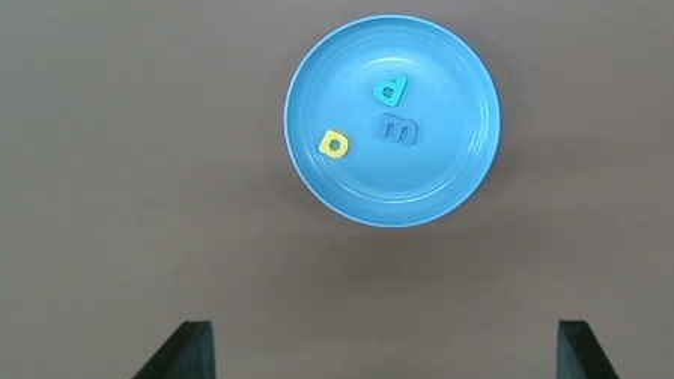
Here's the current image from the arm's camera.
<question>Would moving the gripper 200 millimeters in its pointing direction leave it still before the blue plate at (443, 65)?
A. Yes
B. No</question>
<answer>A</answer>
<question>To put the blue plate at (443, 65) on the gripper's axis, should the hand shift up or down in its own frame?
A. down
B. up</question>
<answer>B</answer>
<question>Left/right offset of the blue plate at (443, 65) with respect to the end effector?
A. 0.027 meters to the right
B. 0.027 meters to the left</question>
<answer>A</answer>
